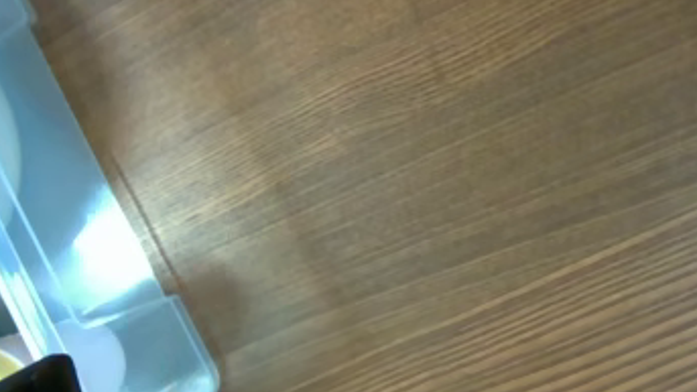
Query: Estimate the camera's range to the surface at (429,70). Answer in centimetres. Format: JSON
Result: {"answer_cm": 38.1}
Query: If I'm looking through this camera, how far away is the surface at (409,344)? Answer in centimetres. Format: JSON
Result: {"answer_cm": 40.3}
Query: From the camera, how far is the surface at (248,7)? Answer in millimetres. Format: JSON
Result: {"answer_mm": 408}
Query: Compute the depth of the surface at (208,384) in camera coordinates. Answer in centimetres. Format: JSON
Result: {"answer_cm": 43.2}
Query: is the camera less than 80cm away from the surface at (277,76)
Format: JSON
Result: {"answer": true}
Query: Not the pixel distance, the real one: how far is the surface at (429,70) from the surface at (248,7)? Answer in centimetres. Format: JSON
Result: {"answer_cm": 12.0}
